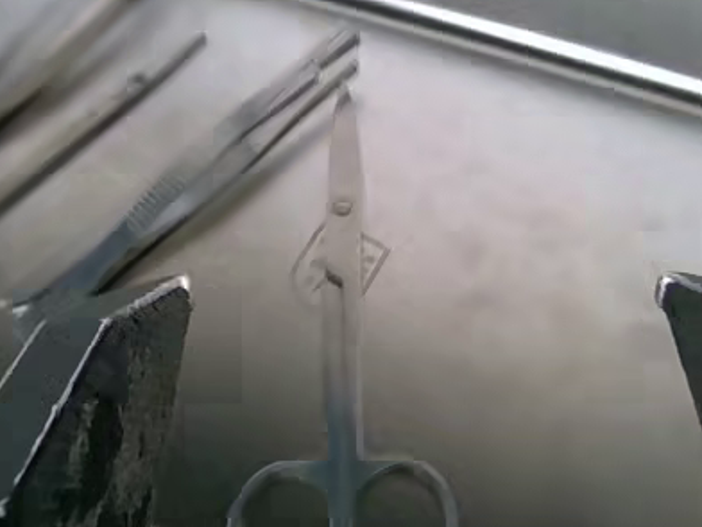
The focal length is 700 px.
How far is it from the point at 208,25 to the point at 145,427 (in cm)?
14.3

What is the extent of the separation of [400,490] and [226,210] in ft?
0.250

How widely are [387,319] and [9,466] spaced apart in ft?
0.291

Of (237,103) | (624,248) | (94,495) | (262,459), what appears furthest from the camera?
(237,103)

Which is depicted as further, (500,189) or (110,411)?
(500,189)

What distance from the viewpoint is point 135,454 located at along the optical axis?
0.255 ft

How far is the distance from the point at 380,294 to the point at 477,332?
21 mm

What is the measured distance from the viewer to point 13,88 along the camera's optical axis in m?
0.183

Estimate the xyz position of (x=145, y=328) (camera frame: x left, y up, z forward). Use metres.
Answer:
(0.024, -0.008, 0.083)

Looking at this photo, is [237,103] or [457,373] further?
[237,103]

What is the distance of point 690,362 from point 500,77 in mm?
101

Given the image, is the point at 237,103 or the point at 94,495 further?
the point at 237,103

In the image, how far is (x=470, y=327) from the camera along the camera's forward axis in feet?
0.447

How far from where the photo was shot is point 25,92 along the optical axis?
0.183 m

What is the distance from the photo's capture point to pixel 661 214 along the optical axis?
0.483 ft

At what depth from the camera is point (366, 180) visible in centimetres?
16.1

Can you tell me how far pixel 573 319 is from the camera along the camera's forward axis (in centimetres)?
13.5

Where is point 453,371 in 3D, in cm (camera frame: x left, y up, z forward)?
(-1.9, -2.0, 13.1)

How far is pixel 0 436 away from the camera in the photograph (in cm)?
6.1

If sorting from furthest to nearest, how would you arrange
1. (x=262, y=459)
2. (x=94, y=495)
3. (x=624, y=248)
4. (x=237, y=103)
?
(x=237, y=103) > (x=624, y=248) > (x=262, y=459) > (x=94, y=495)

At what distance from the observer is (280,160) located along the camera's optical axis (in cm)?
16.8

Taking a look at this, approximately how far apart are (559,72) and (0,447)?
0.508 ft

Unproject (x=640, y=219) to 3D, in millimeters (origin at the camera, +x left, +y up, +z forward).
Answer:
(-61, 9, 147)
